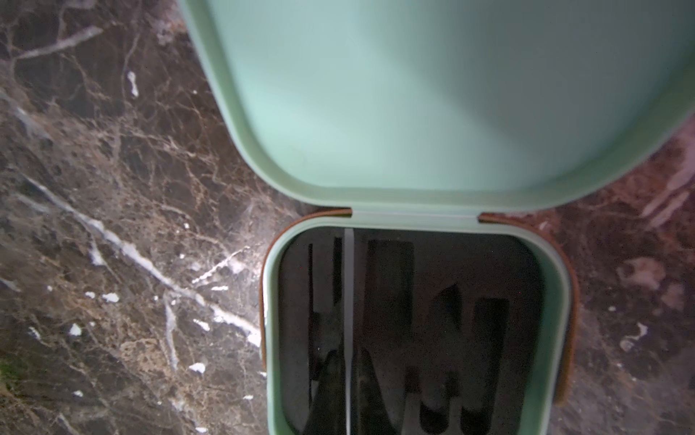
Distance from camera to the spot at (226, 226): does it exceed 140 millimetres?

no

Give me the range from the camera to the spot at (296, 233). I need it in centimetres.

10.1 centimetres, roughly.

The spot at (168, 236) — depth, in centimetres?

Approximately 11.2 centimetres.

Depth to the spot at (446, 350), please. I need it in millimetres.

Somewhere near 105 millimetres.

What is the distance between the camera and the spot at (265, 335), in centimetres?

That's 10.8 centimetres.

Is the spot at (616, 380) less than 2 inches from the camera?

no

